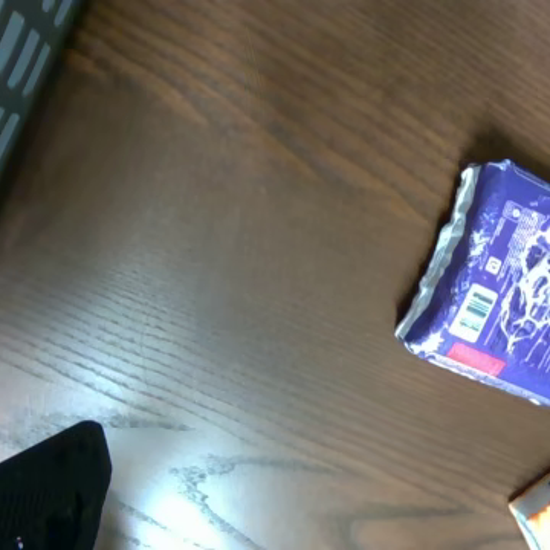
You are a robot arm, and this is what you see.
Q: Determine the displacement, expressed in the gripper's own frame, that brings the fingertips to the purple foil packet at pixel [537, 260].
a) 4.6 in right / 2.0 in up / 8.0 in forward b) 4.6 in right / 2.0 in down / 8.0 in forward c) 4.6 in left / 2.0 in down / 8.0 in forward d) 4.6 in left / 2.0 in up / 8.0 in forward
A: b)
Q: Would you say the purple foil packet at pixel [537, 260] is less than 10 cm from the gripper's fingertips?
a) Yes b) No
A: b)
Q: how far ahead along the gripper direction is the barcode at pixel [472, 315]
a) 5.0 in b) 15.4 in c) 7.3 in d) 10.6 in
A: c)
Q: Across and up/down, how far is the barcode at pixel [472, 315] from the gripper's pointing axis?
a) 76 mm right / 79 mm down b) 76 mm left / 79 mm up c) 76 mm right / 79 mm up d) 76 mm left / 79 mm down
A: a)
